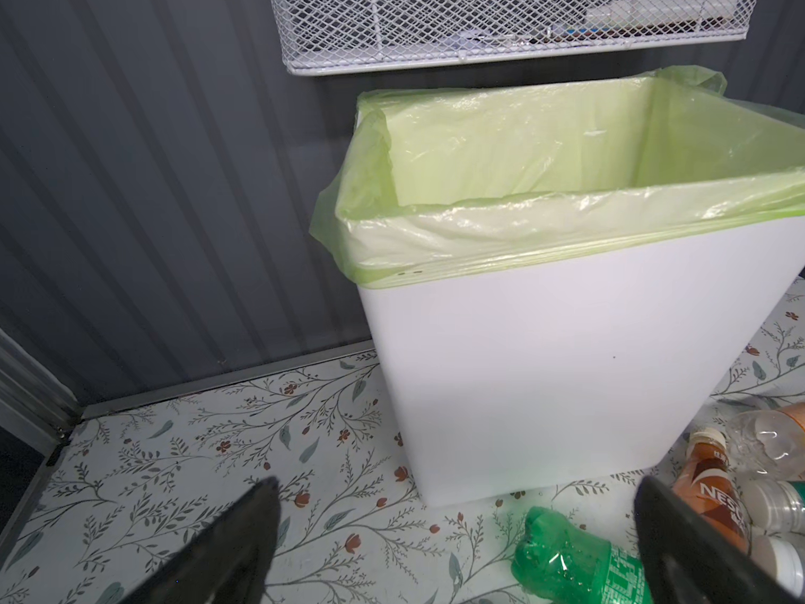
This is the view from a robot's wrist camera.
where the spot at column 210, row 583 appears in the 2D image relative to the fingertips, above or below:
below
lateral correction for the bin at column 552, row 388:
right
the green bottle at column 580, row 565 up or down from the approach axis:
down
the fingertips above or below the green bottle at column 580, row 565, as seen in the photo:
above
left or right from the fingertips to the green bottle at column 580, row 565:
right
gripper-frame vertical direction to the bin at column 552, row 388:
down
